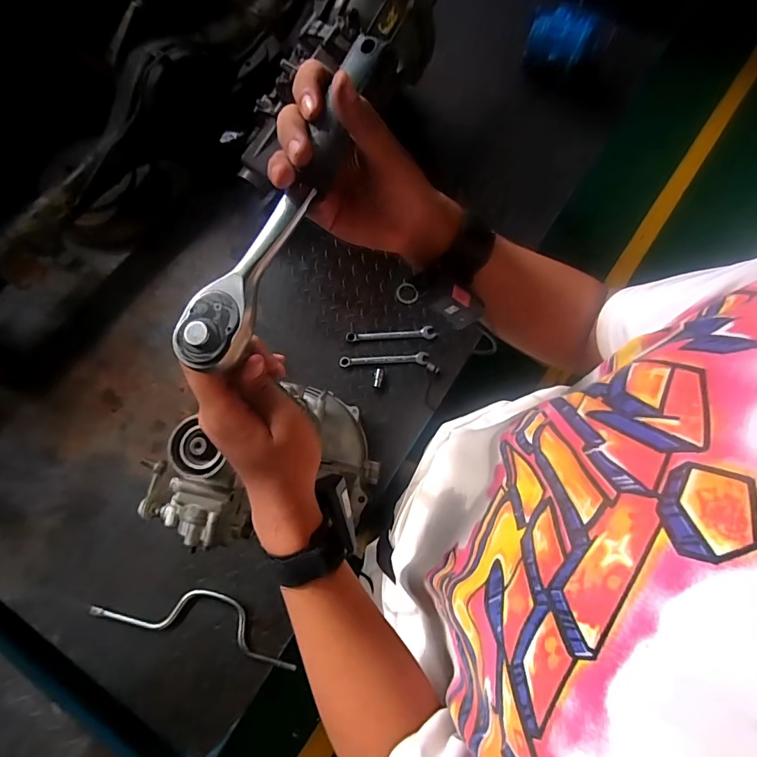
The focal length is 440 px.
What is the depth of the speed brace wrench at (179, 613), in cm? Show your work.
Edges: (89, 607), (296, 666)
Actual size across the view ≈ 38.1 cm
Size in the image = √((296 - 89)² + (666 - 607)²) = 215 px
Distance = focal length · actual size / size in the image = 440 · 38.1 / 215 = 78.0 cm
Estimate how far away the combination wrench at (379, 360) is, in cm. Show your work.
Edges: (339, 361), (429, 358)
Actual size across the view ≈ 19.4 cm
Size in the image = √((429 - 339)² + (361 - 358)²) = 90 px
Distance = focal length · actual size / size in the image = 440 · 19.4 / 90 = 94.8 cm
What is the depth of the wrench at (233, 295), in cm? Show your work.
Edges: (364, 33), (195, 369)
Actual size across the view ≈ 24.2 cm
Size in the image = √((364 - 195)² + (369 - 33)²) = 376 px
Distance = focal length · actual size / size in the image = 440 · 24.2 / 376 = 28.3 cm
